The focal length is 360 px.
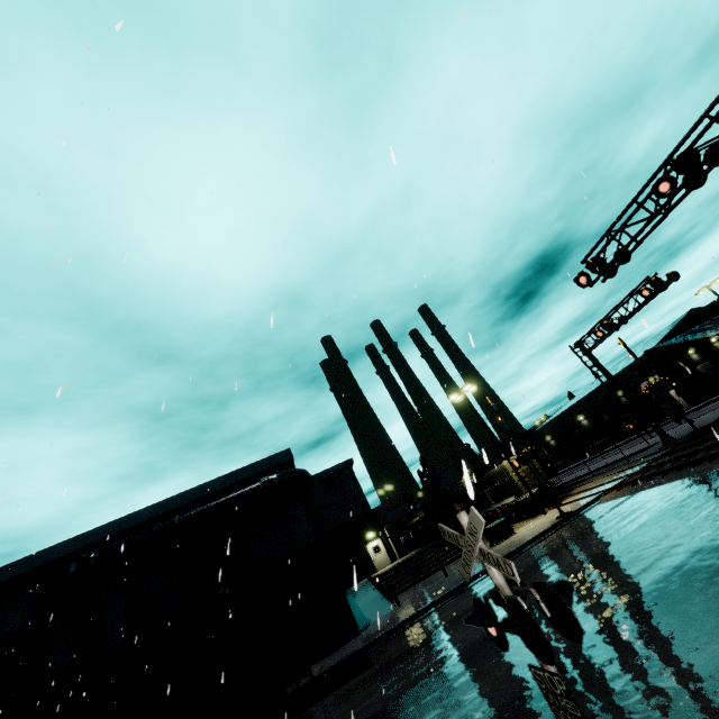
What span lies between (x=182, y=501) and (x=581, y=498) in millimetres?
23615

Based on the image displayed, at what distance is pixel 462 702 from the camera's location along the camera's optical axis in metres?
7.32

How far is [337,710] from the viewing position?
34.9 ft

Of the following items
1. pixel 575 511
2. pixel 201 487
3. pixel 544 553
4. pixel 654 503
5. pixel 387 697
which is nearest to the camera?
pixel 387 697

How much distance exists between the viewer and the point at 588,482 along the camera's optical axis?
26.5 metres

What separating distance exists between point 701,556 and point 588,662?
3.85 metres

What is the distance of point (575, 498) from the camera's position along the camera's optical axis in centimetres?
2356

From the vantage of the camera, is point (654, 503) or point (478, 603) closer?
point (478, 603)

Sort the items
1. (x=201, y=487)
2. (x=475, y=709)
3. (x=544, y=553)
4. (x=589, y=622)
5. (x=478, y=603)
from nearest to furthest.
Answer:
(x=478, y=603) < (x=475, y=709) < (x=589, y=622) < (x=544, y=553) < (x=201, y=487)

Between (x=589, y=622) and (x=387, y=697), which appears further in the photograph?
(x=387, y=697)

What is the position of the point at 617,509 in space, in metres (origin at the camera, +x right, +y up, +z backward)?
(11.45, -6.66, -15.97)

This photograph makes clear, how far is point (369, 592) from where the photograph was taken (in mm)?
24672

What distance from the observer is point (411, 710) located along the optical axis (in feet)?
26.7

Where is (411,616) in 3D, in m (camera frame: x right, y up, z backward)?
(2.33, -11.45, -16.03)

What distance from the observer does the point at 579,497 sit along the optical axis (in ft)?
76.3

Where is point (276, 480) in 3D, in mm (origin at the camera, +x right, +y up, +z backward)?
(-4917, -7191, -21406)

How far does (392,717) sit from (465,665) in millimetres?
2071

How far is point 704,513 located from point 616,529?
3619 millimetres

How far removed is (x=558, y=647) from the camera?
290 inches

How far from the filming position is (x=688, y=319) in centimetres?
4897

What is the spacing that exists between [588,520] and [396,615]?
10441 mm

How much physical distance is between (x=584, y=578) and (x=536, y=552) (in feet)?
22.4

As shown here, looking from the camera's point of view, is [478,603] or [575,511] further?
[575,511]
